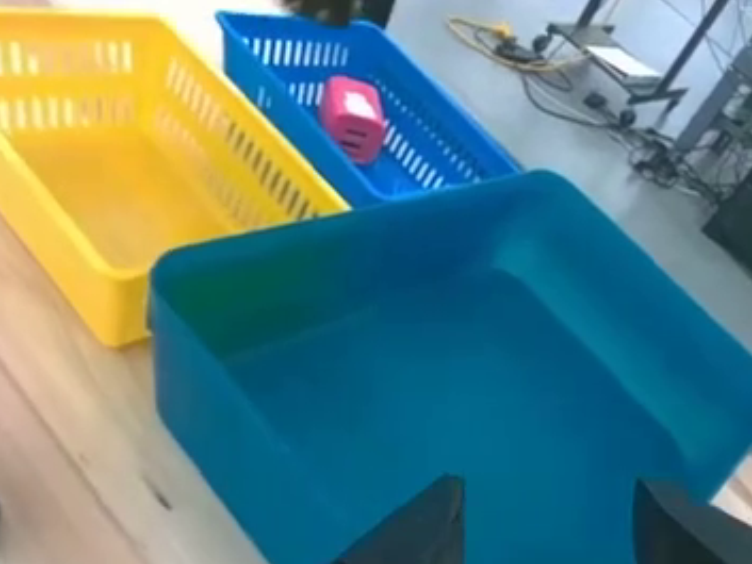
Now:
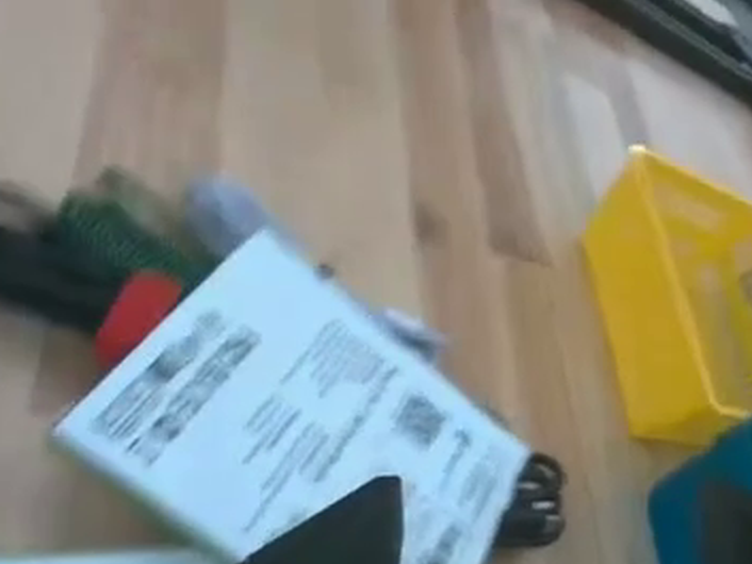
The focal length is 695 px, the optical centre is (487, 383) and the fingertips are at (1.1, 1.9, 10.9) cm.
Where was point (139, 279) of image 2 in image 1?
out of view
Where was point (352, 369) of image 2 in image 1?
out of view
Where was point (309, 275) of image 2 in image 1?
out of view
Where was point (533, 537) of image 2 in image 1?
out of view
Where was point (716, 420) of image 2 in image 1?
[137, 287]
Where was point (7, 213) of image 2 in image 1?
out of view
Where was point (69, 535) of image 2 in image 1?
out of view
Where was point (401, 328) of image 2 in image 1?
out of view
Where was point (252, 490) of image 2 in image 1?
out of view
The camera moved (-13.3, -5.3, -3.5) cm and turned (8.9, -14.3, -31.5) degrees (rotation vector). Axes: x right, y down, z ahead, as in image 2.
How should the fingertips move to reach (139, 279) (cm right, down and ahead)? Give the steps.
Same point in image 1: out of view, so can't triangulate
Depth by eye ≈ 19.9 cm
Right of the camera = (x - centre x) × depth / focal length = (139 - 487) × 19.9 / 695 = -10.0 cm
Down from the camera = (y - centre y) × depth / focal length = (279 - 383) × 19.9 / 695 = -3.0 cm
Offset = (right, down, depth) - fingertips = (-10.0, -3.0, 19.9) - (1.1, 1.9, 10.9) = (-11.1, -4.9, 9.0) cm
If I closed now, would that point be between the fingertips? no
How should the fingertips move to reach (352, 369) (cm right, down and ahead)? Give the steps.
Same point in image 1: out of view, so can't triangulate
Depth by eye ≈ 20.9 cm
Right of the camera = (x - centre x) × depth / focal length = (352 - 487) × 20.9 / 695 = -4.1 cm
Down from the camera = (y - centre y) × depth / focal length = (369 - 383) × 20.9 / 695 = -0.4 cm
Offset = (right, down, depth) - fingertips = (-4.1, -0.4, 20.9) - (1.1, 1.9, 10.9) = (-5.2, -2.3, 10.0) cm
If I closed now, would that point be between the fingertips? no
